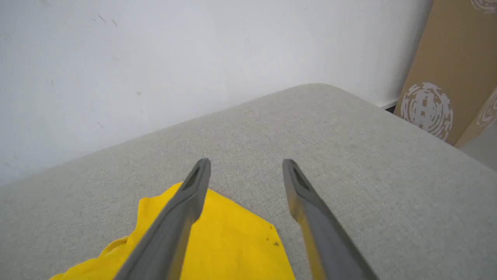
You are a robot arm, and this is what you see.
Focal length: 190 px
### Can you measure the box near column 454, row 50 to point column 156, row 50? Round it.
83 centimetres

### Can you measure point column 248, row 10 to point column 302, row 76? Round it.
26 centimetres

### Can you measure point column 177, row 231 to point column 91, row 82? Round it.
50 centimetres

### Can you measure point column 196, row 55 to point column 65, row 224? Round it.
40 centimetres

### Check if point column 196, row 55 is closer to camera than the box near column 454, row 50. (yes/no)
Yes

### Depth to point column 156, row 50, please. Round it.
42 centimetres

